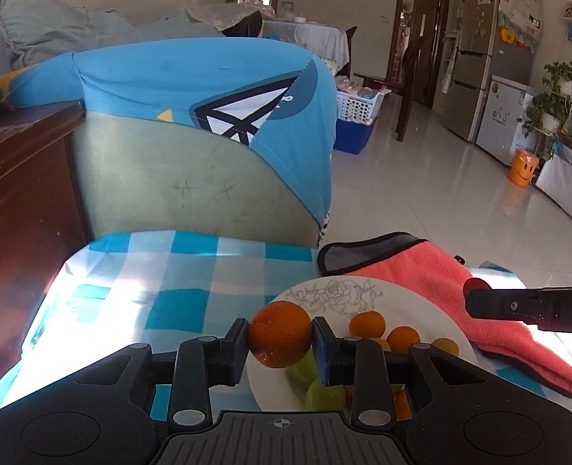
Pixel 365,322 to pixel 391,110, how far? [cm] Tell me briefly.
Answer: Approximately 321.9 cm.
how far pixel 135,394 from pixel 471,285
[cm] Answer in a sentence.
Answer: The distance is about 19.5 cm.
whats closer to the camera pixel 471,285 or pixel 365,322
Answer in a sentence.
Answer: It looks like pixel 471,285 is nearer.
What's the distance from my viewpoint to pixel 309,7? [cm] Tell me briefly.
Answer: Close to 370.5 cm.
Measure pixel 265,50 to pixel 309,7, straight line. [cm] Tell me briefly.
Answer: ~460.4 cm
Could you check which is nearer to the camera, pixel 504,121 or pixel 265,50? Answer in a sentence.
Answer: Pixel 265,50 is closer.
